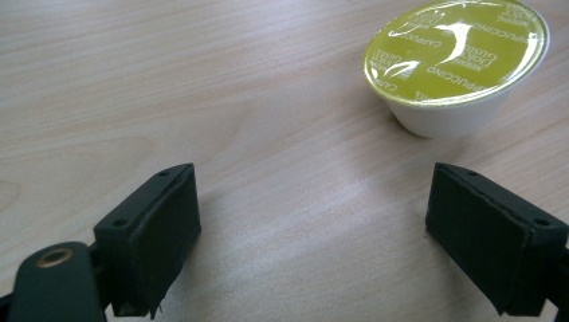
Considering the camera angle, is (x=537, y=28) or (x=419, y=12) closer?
(x=537, y=28)

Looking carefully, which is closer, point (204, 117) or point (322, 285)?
point (322, 285)

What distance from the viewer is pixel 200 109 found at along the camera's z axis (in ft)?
0.436

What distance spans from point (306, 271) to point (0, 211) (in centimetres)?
11.6

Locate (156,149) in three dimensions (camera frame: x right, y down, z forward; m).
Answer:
(-0.054, -0.005, 0.123)

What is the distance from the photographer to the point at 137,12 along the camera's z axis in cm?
16.4

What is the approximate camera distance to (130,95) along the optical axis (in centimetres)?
13.6

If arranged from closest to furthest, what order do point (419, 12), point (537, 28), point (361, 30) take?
point (537, 28) < point (419, 12) < point (361, 30)

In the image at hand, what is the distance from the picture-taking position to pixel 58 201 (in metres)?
0.111

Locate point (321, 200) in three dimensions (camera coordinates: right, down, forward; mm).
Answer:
(14, 15, 113)

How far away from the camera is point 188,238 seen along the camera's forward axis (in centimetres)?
8.4

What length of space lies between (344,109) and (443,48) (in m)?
0.047

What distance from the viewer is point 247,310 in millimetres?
95

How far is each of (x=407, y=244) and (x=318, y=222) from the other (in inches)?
1.29

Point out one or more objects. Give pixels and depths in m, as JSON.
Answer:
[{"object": "capsule", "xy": [456, 59], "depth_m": 0.095}]

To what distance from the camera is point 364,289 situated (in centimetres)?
9.8

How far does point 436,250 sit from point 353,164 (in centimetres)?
4.4

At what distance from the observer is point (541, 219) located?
0.060 meters
